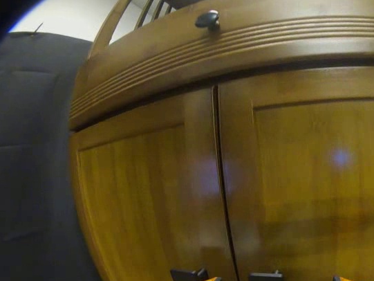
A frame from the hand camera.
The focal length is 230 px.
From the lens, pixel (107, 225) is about 29 centimeters away.
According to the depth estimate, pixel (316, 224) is 14 centimeters from the camera.
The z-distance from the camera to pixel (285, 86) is 17 centimeters.
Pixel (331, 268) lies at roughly 13 centimeters from the camera.
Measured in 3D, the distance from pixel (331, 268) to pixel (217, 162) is 15 centimeters.
